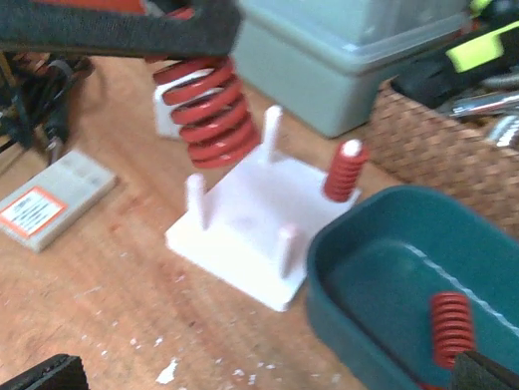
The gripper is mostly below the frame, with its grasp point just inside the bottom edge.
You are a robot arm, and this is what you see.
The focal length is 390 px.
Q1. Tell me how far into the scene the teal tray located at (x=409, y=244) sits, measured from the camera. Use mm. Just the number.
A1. 358

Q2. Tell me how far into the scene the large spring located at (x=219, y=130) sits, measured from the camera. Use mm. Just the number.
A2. 135

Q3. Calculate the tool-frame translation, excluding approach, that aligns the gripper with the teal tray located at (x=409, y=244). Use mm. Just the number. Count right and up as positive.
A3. [130, -95]

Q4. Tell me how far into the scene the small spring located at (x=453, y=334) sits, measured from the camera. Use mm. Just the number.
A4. 284

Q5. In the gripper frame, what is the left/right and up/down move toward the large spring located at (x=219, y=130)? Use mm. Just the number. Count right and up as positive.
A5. [-18, 45]

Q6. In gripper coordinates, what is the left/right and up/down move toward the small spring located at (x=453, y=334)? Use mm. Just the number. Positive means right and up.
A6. [137, -119]

